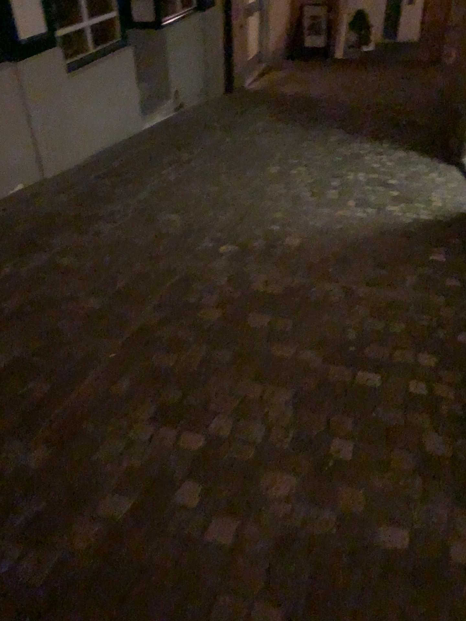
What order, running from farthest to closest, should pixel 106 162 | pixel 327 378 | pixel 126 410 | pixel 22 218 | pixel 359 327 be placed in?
pixel 106 162 > pixel 22 218 > pixel 359 327 > pixel 327 378 > pixel 126 410

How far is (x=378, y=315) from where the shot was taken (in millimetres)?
2365

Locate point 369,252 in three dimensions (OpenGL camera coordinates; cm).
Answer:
(79, 30, -296)

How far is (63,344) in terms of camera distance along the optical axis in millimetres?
2092

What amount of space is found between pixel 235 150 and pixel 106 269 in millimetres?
2509

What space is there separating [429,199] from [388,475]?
281 cm

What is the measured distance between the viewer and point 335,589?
123 centimetres

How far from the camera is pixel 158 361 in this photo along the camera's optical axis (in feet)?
6.64

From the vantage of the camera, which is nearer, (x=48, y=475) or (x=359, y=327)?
(x=48, y=475)

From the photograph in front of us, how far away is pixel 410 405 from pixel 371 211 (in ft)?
6.71

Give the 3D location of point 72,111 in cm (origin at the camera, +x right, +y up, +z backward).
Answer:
(-123, 148, -397)

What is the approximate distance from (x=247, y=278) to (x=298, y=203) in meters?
1.22

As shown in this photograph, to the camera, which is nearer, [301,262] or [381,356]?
[381,356]

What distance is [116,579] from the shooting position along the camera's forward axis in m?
1.27

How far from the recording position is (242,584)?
1.26 metres

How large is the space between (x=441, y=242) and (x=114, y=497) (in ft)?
8.13

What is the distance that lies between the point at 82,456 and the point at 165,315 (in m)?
0.86

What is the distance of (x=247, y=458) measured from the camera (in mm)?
1595

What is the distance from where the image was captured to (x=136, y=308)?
237 centimetres

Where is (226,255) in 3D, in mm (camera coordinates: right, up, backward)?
(-35, 275, -2881)

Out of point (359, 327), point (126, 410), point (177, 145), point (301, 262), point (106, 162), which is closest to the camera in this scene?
point (126, 410)

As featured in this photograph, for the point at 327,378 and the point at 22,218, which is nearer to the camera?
the point at 327,378

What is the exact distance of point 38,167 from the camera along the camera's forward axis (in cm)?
363
